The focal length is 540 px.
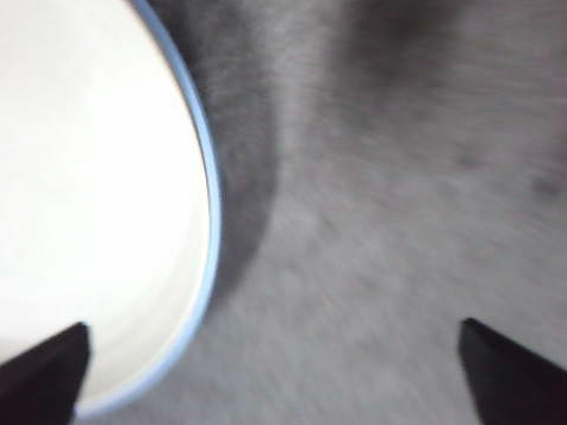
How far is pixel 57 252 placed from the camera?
214 millimetres

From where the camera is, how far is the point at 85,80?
0.587 ft

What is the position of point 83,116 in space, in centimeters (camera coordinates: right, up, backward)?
(-7.0, 3.4, -18.7)

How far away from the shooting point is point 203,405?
0.231 meters

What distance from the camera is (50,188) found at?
0.203 meters

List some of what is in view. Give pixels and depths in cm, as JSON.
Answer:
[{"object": "white plate", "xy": [17, 175], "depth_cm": 20.5}]

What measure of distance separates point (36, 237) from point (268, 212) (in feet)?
0.318

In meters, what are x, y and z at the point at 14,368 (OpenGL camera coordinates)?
(-0.049, -0.028, -0.098)

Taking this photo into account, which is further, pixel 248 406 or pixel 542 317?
pixel 248 406

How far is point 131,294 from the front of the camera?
210 millimetres

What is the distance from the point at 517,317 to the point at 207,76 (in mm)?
129

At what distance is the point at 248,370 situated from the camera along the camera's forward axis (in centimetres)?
21.7

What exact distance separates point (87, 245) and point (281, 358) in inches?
3.46

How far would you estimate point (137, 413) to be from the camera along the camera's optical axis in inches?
9.59

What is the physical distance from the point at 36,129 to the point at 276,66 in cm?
9.2

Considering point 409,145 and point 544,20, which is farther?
point 409,145

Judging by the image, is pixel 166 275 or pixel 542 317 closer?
pixel 542 317

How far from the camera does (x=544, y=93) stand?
152 mm
